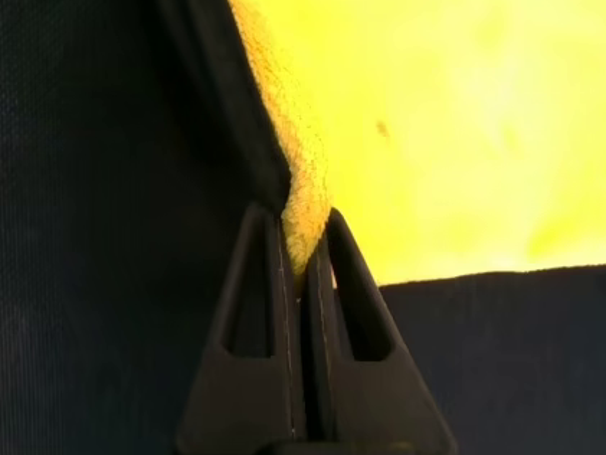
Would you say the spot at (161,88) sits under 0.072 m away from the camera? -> no
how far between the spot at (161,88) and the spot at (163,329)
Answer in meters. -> approx. 0.086 m
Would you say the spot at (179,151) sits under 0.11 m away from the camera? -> no
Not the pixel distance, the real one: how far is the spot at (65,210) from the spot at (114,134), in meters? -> approx. 0.031 m
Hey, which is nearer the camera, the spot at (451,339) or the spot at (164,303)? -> the spot at (164,303)
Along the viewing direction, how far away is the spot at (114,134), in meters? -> approx. 0.153 m
